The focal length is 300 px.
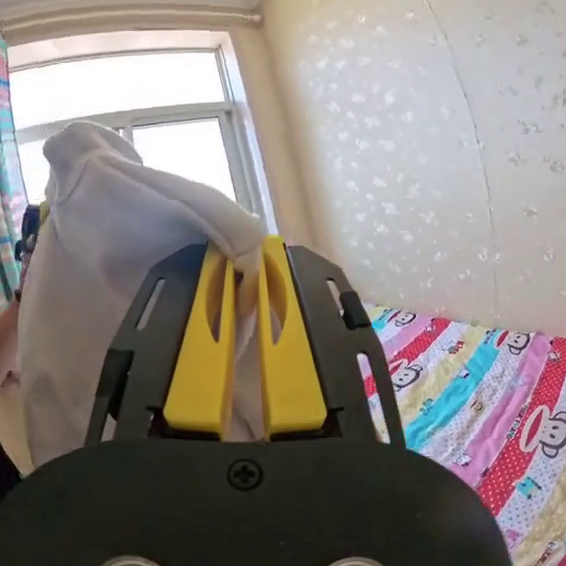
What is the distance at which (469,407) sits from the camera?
107.4 cm

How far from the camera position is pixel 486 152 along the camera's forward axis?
1.186m

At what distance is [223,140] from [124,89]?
982mm

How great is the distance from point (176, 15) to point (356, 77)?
5.193 ft

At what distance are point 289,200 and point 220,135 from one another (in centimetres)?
85.1

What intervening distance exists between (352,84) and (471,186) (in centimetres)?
98.0

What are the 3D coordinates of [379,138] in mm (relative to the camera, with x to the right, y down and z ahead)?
(619, -867, 1661)

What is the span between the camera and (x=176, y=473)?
0.154ft

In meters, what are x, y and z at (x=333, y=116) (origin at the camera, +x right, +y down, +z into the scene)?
(0.384, -1.143, 1.876)

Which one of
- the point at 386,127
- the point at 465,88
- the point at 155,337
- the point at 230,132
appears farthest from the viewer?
the point at 230,132

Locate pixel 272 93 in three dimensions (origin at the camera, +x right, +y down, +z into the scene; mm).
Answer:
(-50, -1594, 2205)

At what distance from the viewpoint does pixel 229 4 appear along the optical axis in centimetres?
186.2

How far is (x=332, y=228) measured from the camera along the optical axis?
2.331 m

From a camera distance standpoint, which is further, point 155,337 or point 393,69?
point 393,69

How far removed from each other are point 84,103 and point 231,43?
1.341 m

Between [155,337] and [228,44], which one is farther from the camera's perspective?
[228,44]

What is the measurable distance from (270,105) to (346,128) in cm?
79.4

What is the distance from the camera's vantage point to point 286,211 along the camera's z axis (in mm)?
2429

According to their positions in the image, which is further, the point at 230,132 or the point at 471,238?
the point at 230,132

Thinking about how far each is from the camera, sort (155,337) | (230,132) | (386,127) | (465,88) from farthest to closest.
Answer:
(230,132) > (386,127) > (465,88) > (155,337)

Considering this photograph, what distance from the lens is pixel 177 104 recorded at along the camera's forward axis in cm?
210.5

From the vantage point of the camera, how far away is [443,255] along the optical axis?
5.286 feet

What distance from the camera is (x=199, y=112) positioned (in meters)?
2.200
